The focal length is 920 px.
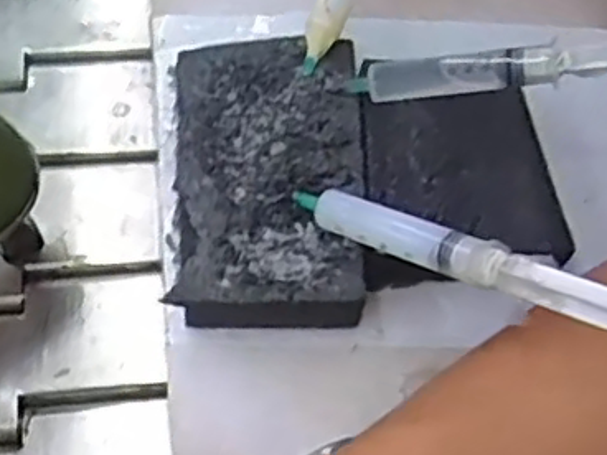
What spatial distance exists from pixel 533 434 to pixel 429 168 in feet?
0.453

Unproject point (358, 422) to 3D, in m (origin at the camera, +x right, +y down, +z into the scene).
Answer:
(0.023, 0.082, 0.389)

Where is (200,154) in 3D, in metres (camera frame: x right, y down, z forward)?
(-0.044, -0.031, 0.395)

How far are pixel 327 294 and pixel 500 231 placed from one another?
0.271 feet

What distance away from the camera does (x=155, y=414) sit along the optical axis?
433 millimetres

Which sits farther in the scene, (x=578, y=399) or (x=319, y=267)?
(x=319, y=267)

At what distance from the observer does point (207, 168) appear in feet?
1.287

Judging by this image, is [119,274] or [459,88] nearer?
[459,88]

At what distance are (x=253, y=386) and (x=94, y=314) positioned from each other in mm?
106

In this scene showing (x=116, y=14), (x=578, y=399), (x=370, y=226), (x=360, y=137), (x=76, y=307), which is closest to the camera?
(x=578, y=399)

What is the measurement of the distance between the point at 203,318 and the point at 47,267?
11.3 centimetres

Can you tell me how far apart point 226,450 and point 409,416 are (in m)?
0.097

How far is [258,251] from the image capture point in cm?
38.5

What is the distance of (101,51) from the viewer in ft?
1.693

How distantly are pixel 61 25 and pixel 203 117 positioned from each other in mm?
162

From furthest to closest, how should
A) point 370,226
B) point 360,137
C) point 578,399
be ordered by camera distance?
point 360,137 → point 370,226 → point 578,399

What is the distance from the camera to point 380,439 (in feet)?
1.008

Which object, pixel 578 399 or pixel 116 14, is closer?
pixel 578 399

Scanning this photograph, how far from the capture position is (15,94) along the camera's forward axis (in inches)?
19.74

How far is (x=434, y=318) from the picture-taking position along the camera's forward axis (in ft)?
1.336

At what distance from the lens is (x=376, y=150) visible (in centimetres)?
40.3

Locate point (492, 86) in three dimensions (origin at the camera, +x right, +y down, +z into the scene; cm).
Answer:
(8.1, -6.0, 39.1)

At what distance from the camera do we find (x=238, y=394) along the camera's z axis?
38.8cm
